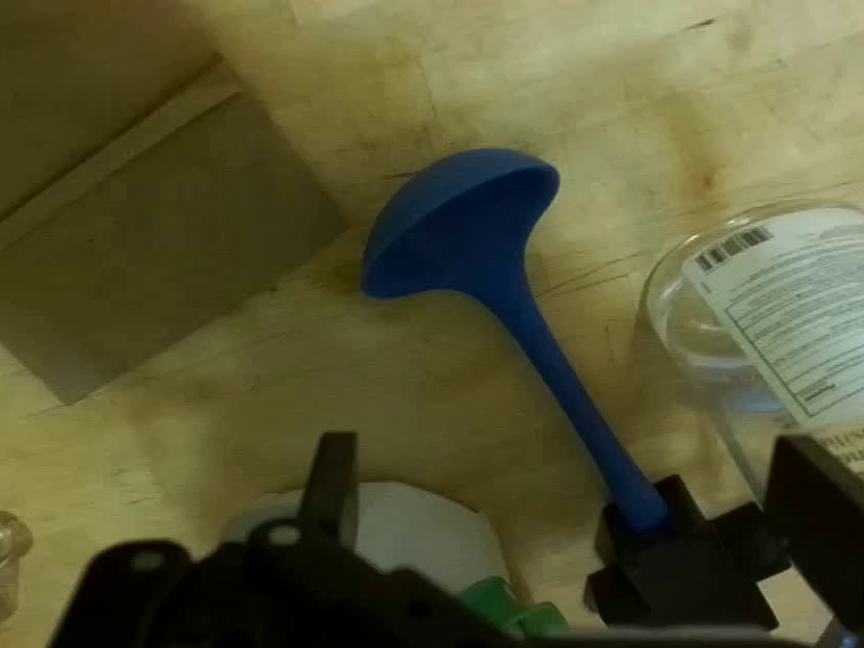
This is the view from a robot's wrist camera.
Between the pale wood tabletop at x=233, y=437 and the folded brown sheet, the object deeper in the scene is the pale wood tabletop.
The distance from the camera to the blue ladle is 336 mm.
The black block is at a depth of 374 mm.
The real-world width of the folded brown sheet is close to 75 mm.
